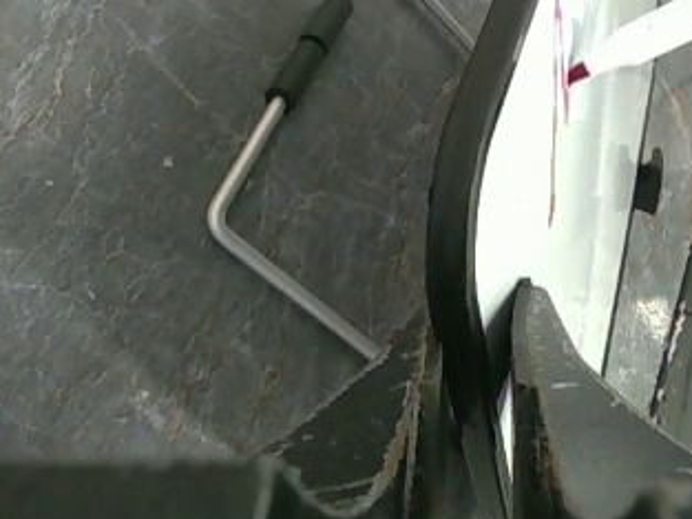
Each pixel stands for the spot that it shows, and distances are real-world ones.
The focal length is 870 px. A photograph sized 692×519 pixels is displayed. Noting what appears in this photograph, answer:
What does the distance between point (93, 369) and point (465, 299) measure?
13.2 centimetres

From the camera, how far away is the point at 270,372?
249 millimetres

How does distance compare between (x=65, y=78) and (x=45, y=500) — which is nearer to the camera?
(x=45, y=500)

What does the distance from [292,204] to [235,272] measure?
0.105 ft

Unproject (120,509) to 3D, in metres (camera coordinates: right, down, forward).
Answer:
(-0.009, 0.010, 0.037)

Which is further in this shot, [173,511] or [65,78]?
[65,78]

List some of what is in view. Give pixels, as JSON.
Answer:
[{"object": "bent metal wire stand", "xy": [308, 54]}]

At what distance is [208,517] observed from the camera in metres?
0.035

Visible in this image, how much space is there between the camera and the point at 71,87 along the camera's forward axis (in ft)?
0.767

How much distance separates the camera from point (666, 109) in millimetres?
476

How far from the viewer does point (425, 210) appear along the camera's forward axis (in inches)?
12.16

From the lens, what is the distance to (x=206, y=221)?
249 millimetres

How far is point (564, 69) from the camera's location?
0.516 ft

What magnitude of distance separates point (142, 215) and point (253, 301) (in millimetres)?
39

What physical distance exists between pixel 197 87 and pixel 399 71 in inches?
3.57

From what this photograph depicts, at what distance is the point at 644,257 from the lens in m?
0.406

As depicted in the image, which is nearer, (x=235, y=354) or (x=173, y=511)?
(x=173, y=511)

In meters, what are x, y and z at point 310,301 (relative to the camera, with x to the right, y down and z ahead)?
(-0.009, 0.012, 0.263)
